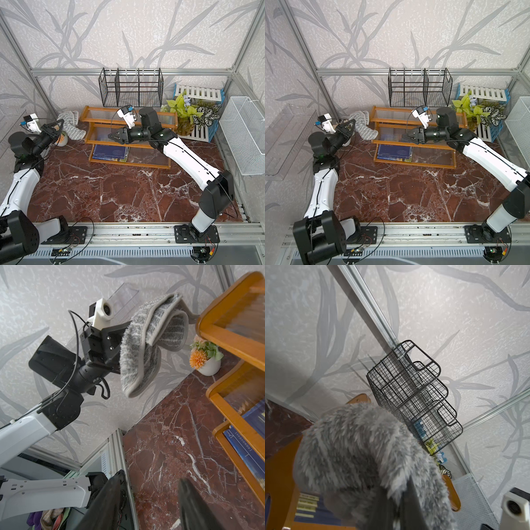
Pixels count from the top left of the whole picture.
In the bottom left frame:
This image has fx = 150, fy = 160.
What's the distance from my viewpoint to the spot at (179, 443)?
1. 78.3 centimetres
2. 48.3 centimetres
2.
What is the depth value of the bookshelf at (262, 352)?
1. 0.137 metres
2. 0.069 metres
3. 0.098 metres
1.
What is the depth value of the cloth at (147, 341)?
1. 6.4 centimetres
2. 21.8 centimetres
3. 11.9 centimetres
2.
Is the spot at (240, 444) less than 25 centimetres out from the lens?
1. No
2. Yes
1.
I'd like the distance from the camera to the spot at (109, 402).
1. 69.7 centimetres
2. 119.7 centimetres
1.
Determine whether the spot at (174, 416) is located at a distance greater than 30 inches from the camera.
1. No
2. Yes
1.
